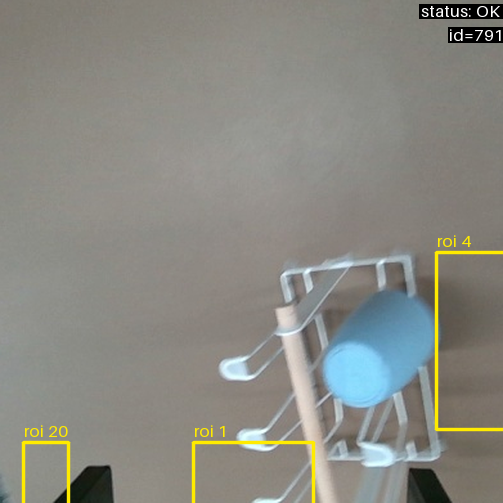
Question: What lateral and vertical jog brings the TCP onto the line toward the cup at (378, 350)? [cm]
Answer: 7.3 centimetres to the right, 1.6 centimetres up.

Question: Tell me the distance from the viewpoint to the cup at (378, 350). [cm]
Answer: 35.6 centimetres.

